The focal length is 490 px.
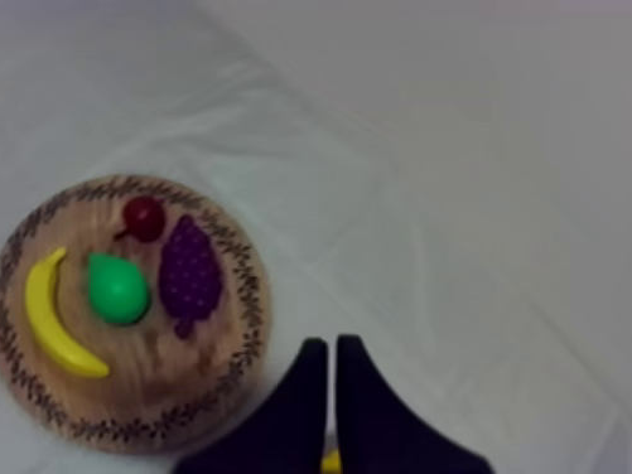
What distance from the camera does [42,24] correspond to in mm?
605

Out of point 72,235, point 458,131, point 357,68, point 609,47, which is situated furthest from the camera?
point 357,68

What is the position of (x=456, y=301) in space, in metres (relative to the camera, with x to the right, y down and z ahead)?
(0.163, 0.076, 0.555)

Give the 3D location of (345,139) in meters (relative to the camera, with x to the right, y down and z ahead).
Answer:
(0.037, -0.127, 0.628)

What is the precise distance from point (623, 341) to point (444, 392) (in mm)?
240

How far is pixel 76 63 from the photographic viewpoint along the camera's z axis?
0.587 meters

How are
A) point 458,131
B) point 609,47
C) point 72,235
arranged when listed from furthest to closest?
1. point 458,131
2. point 72,235
3. point 609,47

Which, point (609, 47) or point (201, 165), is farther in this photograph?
point (201, 165)

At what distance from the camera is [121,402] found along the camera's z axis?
41.8 cm

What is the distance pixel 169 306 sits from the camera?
45.0 centimetres

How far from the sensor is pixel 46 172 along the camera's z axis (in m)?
0.508

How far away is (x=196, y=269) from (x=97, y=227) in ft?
0.444

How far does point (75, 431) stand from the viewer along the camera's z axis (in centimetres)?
38.8

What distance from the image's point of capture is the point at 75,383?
413 millimetres

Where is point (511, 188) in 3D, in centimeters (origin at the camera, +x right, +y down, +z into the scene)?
(22.2, -5.6, 52.6)

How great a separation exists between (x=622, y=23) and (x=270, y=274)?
437mm

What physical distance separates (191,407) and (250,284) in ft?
0.459

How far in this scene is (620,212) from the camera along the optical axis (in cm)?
44.7

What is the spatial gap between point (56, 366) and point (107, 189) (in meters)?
0.202

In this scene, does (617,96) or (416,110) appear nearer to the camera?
(617,96)

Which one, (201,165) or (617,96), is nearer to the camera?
(617,96)

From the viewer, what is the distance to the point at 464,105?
51.9 centimetres

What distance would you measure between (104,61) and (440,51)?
44.2 centimetres
